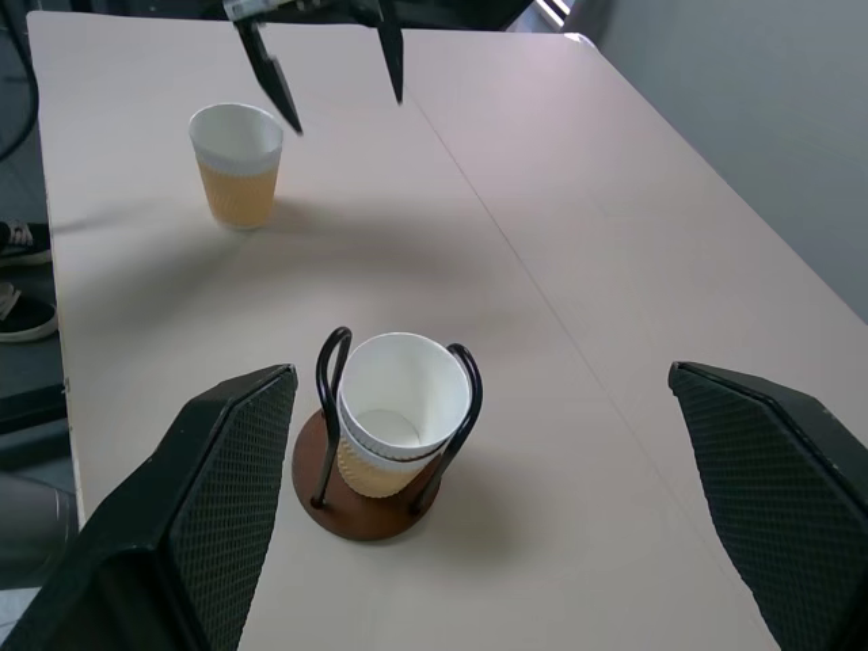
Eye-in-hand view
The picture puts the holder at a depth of 0.342 metres.
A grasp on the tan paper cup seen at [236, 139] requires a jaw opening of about 0.063 metres.
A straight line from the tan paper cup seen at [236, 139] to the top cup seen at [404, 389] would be 0.260 metres long.
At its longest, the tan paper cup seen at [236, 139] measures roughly 0.098 metres.
